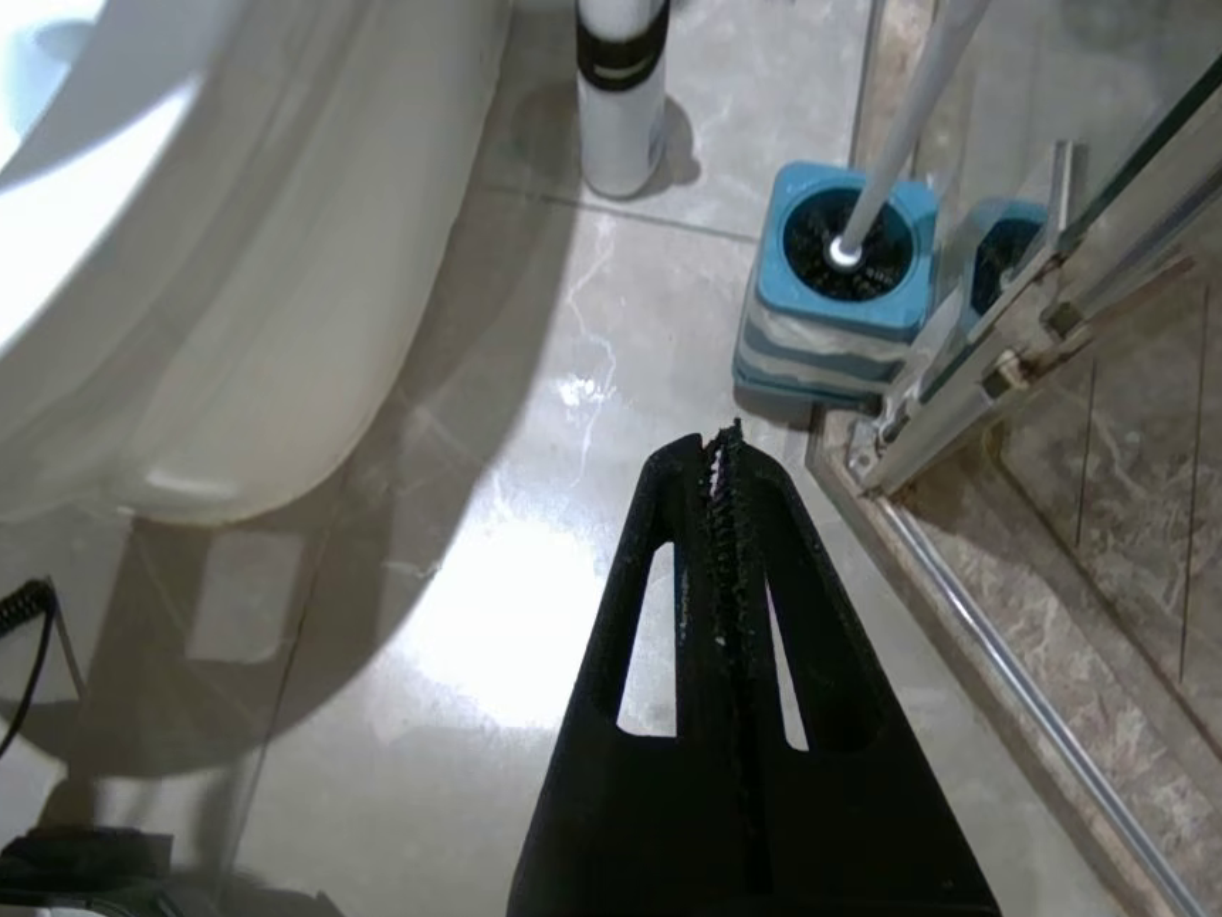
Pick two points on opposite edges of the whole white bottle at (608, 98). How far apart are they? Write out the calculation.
True span ≈ 5.8 cm
Edges: (578, 98), (664, 98)
Apparent span = 664 - 578 = 86 px
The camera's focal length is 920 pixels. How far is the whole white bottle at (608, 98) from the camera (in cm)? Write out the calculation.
Depth = focal length · true span / apparent span = 920 · 5.8 / 86 = 62.0 cm
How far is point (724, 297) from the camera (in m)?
0.69
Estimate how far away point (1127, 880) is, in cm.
56.8
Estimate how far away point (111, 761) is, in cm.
61.3
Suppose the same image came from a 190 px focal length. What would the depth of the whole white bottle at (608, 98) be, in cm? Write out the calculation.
Depth = focal length · true span / apparent span = 190 · 5.8 / 86 = 12.8 cm
